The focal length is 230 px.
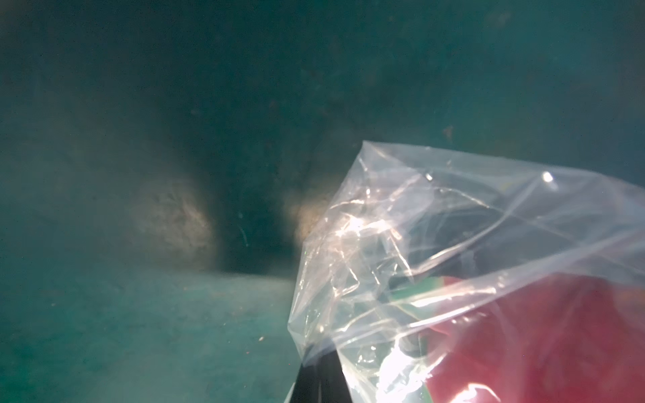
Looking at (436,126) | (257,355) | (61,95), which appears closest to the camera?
(61,95)

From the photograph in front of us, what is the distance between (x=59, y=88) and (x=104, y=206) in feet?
0.114

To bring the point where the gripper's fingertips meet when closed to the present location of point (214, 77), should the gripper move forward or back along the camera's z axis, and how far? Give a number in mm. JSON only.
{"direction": "back", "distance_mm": 25}

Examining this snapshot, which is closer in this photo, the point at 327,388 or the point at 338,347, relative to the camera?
the point at 327,388

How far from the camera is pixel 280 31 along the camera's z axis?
0.069 meters

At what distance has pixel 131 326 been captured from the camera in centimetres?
10.5

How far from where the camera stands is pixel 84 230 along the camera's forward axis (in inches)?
3.24

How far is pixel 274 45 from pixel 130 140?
54 mm

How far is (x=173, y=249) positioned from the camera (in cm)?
9.3

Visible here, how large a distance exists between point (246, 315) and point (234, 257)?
3.6 centimetres

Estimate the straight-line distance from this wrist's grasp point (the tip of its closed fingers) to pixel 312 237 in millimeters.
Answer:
42

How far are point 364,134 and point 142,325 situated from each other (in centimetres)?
13.0

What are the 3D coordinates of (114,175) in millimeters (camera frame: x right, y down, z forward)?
(-69, -13, 76)

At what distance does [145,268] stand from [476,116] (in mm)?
151

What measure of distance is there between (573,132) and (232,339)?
200mm

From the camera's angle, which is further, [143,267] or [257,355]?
[257,355]

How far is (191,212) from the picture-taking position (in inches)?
3.47

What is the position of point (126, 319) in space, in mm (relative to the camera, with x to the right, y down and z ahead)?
(-88, 45, 103)

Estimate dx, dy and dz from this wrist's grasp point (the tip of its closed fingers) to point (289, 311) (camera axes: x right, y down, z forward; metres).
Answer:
(-0.016, -0.002, 0.028)

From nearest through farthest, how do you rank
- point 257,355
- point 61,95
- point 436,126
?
point 61,95
point 436,126
point 257,355

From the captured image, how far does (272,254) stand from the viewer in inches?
4.13

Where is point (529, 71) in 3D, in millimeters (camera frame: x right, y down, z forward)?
(86, -55, 92)

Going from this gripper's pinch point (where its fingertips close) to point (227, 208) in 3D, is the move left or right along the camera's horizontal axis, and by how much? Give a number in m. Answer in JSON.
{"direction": "left", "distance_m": 0.037}

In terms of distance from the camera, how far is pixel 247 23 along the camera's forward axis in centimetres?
6.7

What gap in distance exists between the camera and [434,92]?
0.087m

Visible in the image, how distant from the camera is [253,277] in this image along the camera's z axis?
108 millimetres
